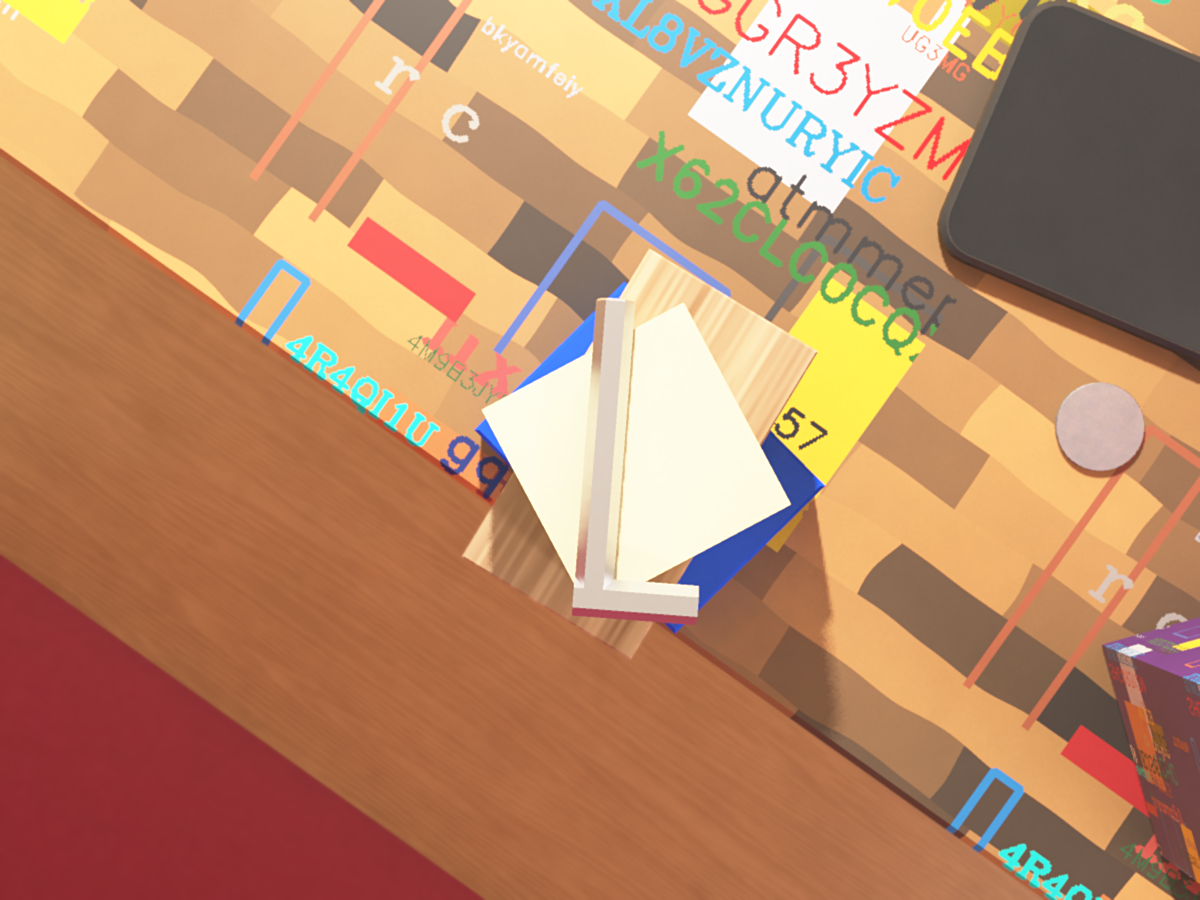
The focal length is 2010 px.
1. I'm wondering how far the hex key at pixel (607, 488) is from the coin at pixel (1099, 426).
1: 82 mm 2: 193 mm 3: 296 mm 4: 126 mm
2
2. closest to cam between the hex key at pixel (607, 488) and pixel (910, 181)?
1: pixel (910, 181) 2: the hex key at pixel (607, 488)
2
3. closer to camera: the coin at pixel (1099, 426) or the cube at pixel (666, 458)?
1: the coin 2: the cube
2
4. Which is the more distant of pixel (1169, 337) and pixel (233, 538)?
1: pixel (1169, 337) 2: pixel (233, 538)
2
